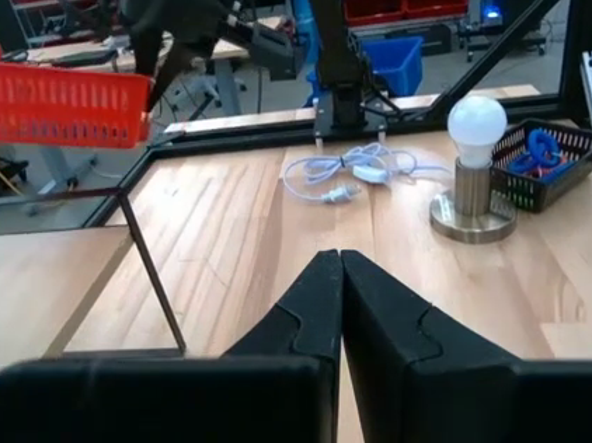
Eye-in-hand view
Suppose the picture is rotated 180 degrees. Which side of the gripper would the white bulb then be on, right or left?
Left.
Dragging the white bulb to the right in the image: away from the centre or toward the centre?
Away from the centre.
